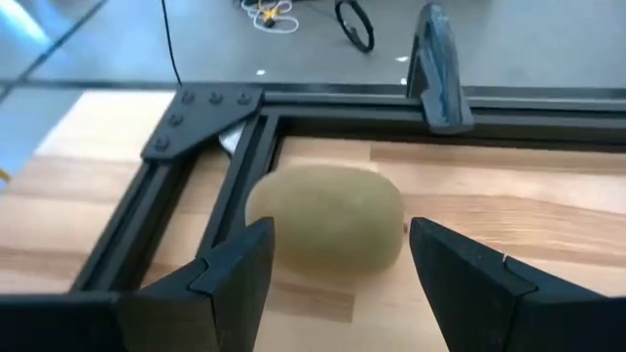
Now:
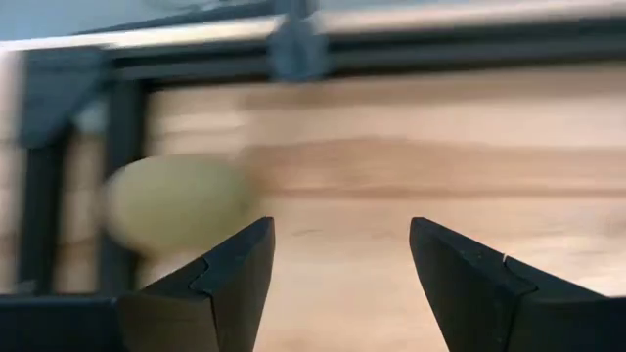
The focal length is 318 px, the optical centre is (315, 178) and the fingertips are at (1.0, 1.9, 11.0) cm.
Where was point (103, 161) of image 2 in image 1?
[229, 184]
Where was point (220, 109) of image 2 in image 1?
[355, 156]
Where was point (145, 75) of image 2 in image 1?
[294, 116]
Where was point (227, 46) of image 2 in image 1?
[378, 101]
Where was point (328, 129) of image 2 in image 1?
[458, 185]
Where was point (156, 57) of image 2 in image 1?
[306, 105]
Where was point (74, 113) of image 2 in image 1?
[213, 139]
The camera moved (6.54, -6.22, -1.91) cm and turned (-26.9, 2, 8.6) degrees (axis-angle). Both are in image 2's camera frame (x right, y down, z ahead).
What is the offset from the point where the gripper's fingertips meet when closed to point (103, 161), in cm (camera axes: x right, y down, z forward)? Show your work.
In image 1: (229, 184)
Lens distortion: small
Without the rotation = (229, 184) rotated by (26.9, -2, -8.6) degrees = (197, 40)
Disparity in y = 40 - 161 = -121 px
Pixels from centre = 40 - 178 = -138 px
Depth = (focal length * move down - pixels from centre * move ahead) / disparity = (318 * (-6.22) - (-138) * (-1.91)) / (-121) = (-1977.96 - 263.58) / (-121) = -2241.54 / (-121) = 18.5 cm
Right of the camera ≈ -12.5 cm
Down from the camera ≈ -1.0 cm
Offset = (right, down, depth) - fingertips = (-12.5, -1.0, 18.5) - (1.0, 1.9, 11.0) = (-13.5, -2.9, 7.5) cm
If I closed now, would that point be between the fingertips? no
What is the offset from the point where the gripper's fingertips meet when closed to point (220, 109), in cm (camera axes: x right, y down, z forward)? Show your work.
In image 1: (355, 156)
Lens distortion: small
Without the rotation = (355, 156) rotated by (26.9, -2, -8.6) degrees = (332, -17)
Disparity in y = -17 - 109 = -126 px
Pixels from centre = -17 - 178 = -195 px
Depth = (focal length * move down - pixels from centre * move ahead) / disparity = (318 * (-6.22) - (-195) * (-1.91)) / (-126) = (-1977.96 - 372.45) / (-126) = -2350.41 / (-126) = 18.7 cm
Right of the camera = (x - centre x) * depth / focal length = (220 - 315) * 18.7 / 318 = -5.6 cm
Down from the camera = (y - centre y) * depth / focal length = (109 - 178) * 18.7 / 318 = -4.1 cm
Offset = (right, down, depth) - fingertips = (-5.6, -4.1, 18.7) - (1.0, 1.9, 11.0) = (-6.6, -6.0, 7.7) cm
If I closed now, would that point be between the fingertips? no
